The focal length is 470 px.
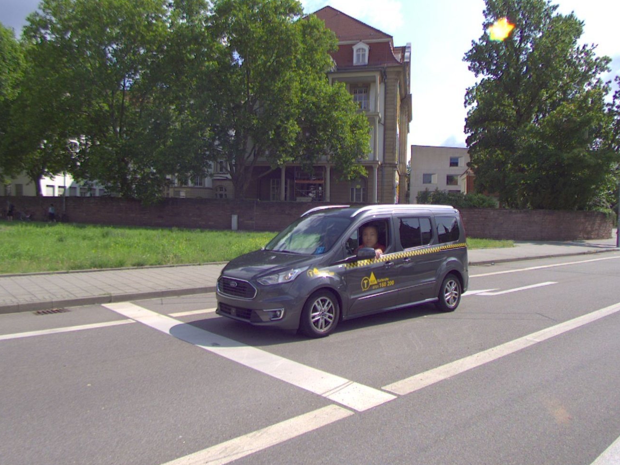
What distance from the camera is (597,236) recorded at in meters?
40.7

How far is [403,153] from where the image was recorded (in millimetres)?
57344

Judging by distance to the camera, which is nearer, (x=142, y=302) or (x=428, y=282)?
(x=428, y=282)

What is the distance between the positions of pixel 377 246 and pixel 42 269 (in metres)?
7.71

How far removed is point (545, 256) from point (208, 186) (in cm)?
5844

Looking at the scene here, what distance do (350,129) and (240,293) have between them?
33.8m

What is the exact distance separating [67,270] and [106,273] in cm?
92

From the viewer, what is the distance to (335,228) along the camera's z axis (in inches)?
320

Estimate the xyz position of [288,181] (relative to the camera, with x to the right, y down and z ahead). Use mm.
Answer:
(-2177, -4819, 46211)

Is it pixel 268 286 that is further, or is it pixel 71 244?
pixel 71 244

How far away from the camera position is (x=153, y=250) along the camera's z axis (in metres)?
14.4

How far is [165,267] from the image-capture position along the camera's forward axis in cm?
1224

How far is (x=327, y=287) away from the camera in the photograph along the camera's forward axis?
21.7 ft

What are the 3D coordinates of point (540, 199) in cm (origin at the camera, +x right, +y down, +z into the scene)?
(1749, -244, 3675)

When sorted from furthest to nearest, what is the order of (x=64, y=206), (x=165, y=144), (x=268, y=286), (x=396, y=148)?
(x=396, y=148) > (x=64, y=206) > (x=165, y=144) > (x=268, y=286)

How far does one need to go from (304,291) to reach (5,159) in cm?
4086

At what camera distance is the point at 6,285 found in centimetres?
890

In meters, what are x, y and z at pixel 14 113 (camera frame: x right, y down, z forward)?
(-24.77, -9.59, 38.48)

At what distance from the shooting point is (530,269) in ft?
51.3

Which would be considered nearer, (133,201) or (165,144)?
(165,144)

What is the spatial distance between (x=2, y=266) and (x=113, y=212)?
31.2m

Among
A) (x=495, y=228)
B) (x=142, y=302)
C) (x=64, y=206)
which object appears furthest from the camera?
(x=64, y=206)

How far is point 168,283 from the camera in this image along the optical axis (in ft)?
32.5
